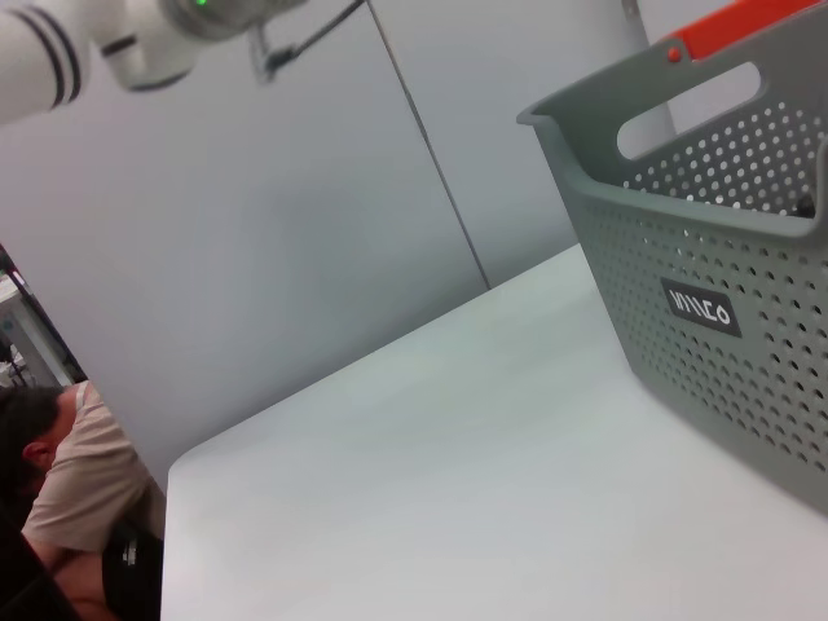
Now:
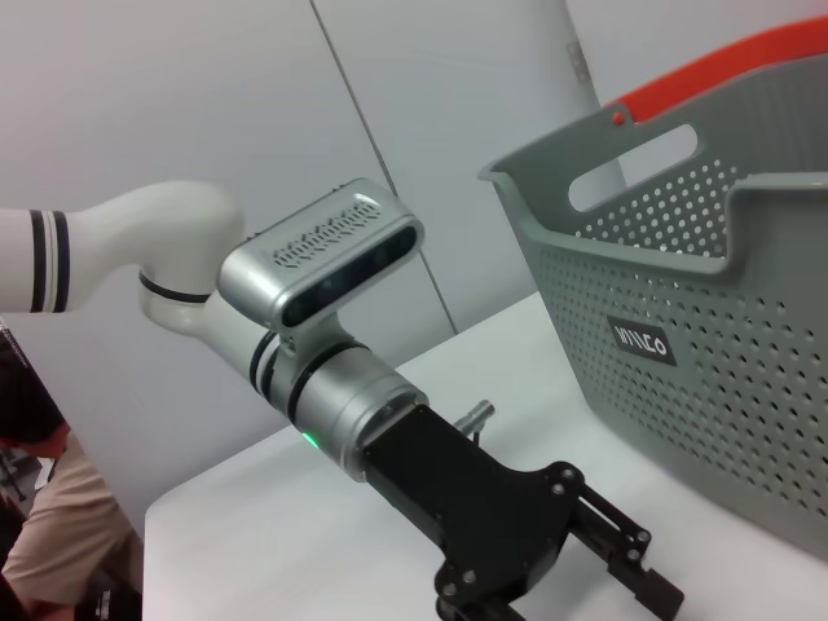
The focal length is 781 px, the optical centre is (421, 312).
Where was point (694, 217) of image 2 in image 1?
[754, 166]
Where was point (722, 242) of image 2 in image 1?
[783, 194]
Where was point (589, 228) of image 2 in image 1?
[638, 178]
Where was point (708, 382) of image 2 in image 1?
[778, 357]
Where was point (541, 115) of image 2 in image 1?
[585, 53]
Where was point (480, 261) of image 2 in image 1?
[516, 212]
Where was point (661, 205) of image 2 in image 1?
[719, 152]
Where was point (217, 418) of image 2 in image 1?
[242, 373]
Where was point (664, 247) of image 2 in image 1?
[720, 199]
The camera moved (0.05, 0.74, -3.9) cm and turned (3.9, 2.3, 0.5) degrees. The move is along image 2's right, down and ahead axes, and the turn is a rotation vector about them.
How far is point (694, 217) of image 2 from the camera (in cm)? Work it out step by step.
Match in image 1: (754, 166)
Lens distortion: small
Corrected for the turn = (754, 166) rotated by (-3.9, -2.3, -0.5) degrees = (713, 220)
Disparity in x = 713 - 694 = 19 px
Pixels from centre = 713 - 421 = 292 px
Depth = (focal length * move right - pixels from centre * move ahead) / disparity = (781 * 0.05 - 292 * (-3.9)) / 19 = (39.05 - (-1138.8)) / 19 = 1177.85 / 19 = 62.0 cm
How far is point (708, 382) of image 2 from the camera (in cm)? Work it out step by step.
Match in image 1: (778, 357)
Lens distortion: small
Corrected for the turn = (778, 357) rotated by (-3.9, -2.3, -0.5) degrees = (743, 406)
Disparity in x = 743 - 708 = 35 px
Pixels from centre = 743 - 421 = 322 px
Depth = (focal length * move right - pixels from centre * move ahead) / disparity = (781 * 0.05 - 322 * (-3.9)) / 35 = (39.05 - (-1255.8)) / 35 = 1294.85 / 35 = 37.0 cm
